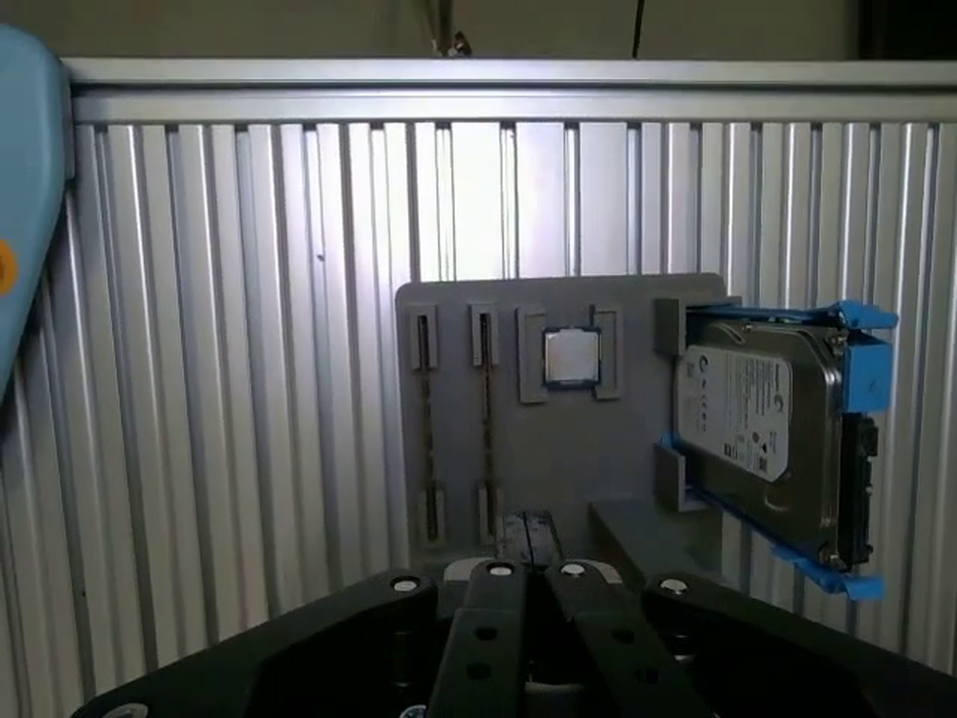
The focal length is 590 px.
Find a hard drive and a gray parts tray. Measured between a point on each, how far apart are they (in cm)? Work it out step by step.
Hard drive: at (775, 389), depth ≈ 26.7 cm
Gray parts tray: at (536, 380), depth ≈ 36.1 cm
Gap across the image ≈ 10.0 cm
Depth gap = 36.1 - 26.7 = 9.4 cm
Total distance = sqrt(gap across the image^2 + depth gap^2) = sqrt(10.0^2 + 9.4^2) = 13.7 cm
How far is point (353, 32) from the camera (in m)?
0.997
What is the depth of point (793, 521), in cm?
26.0
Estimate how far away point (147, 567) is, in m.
0.373
